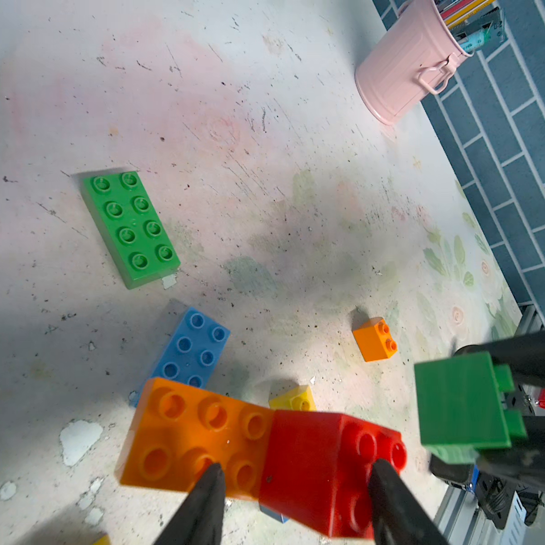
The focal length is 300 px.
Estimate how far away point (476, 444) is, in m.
0.105
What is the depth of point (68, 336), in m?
0.173
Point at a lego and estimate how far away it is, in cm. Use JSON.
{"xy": [114, 194], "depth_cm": 18.7}
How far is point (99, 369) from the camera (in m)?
0.177
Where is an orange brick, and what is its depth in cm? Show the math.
Pixel: (193, 428)
Endpoints: (129, 428), (265, 456)
Apparent size = sqrt((265 - 129)**2 + (456 - 428)**2) = 139 px
Real size ~ 4.8 cm
Distance = focal length * real size / apparent size = 300 * 4.8 / 139 = 10.4 cm
